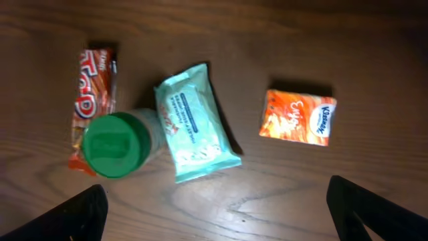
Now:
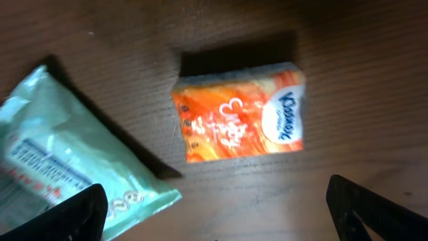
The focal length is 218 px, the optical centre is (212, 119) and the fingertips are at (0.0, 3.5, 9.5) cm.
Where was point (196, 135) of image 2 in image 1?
[273, 116]
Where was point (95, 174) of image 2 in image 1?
[204, 126]
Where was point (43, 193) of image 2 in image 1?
[167, 128]
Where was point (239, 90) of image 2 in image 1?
[303, 98]
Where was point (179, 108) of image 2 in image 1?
[270, 99]
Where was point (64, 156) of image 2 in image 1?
[192, 110]
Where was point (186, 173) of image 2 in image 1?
[246, 152]
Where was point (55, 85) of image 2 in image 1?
[206, 73]
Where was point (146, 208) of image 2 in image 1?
[214, 165]
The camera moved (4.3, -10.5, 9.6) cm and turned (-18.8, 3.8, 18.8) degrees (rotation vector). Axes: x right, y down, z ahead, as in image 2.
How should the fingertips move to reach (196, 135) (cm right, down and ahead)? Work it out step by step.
Same point in image 1: (273, 116)
Lens distortion: small
With the camera's turn undone = (273, 116) rotated by (18.8, -3.8, -18.8) degrees = (245, 24)
Shift in y = 24 - 135 = -111 px
Pixels from centre = 24 - 119 = -95 px
Depth = (focal length * move down - pixels from centre * move ahead) / shift = (218 * (-10.5) - (-95) * 9.6) / (-111) = (-2289 - (-912)) / (-111) = -1377 / (-111) = 12.4 cm
Right of the camera = (x - centre x) * depth / focal length = (196 - 212) * 12.4 / 218 = -0.9 cm
Down from the camera = (y - centre y) * depth / focal length = (135 - 119) * 12.4 / 218 = 0.9 cm
Offset = (right, down, depth) - fingertips = (-0.9, 0.9, 12.4) - (0.0, 3.5, 9.5) = (-0.9, -2.6, 2.9) cm
Is that point where the fingertips would close? no
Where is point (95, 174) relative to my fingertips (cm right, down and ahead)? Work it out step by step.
Same point in image 1: (204, 126)
Lens distortion: small
With the camera's turn undone = (204, 126) rotated by (18.8, -3.8, -18.8) degrees = (180, 59)
Shift in y = 59 - 174 = -115 px
Pixels from centre = 59 - 119 = -60 px
Depth = (focal length * move down - pixels from centre * move ahead) / shift = (218 * (-10.5) - (-60) * 9.6) / (-115) = (-2289 - (-576)) / (-115) = -1713 / (-115) = 14.9 cm
Right of the camera = (x - centre x) * depth / focal length = (95 - 212) * 14.9 / 218 = -8.0 cm
Down from the camera = (y - centre y) * depth / focal length = (174 - 119) * 14.9 / 218 = 3.8 cm
Offset = (right, down, depth) - fingertips = (-8.0, 3.8, 14.9) - (0.0, 3.5, 9.5) = (-8.0, 0.3, 5.4) cm
Is that point where the fingertips would close? no
